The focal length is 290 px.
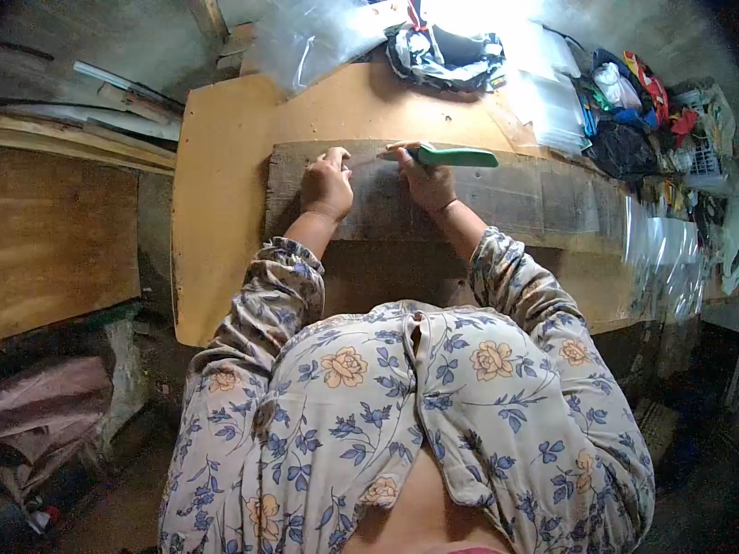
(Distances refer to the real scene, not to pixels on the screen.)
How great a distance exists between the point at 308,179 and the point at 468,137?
0.295 metres

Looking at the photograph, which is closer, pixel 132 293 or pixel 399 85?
pixel 399 85

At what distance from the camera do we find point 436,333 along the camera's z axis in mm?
233

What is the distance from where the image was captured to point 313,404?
18.7 cm

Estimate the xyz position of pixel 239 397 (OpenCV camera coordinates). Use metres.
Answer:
(-0.118, 0.110, 0.224)

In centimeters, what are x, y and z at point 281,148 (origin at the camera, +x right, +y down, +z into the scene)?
(-13.9, -20.6, 40.7)

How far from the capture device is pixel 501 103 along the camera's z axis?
0.429m

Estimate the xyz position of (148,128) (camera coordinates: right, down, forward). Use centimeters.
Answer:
(-80.4, -55.4, 70.1)

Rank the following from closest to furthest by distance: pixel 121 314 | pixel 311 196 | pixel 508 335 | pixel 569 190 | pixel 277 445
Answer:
pixel 277 445 → pixel 508 335 → pixel 311 196 → pixel 569 190 → pixel 121 314

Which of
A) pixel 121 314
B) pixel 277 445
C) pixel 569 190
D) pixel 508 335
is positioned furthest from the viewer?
pixel 121 314

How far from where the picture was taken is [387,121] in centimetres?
43.2

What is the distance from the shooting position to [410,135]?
1.431ft

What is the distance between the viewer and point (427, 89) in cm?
42.6

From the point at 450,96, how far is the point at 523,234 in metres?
0.276

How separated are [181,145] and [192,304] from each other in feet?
1.023

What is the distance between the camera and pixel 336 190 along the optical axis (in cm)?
35.2

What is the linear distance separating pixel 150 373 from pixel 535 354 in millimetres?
1852

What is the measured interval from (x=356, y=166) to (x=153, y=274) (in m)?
1.566

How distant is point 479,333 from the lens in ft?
0.722

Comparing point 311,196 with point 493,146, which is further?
point 493,146

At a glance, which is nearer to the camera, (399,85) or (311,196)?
(311,196)

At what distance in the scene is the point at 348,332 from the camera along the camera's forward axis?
0.818 ft

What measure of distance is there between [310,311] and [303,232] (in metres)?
0.099
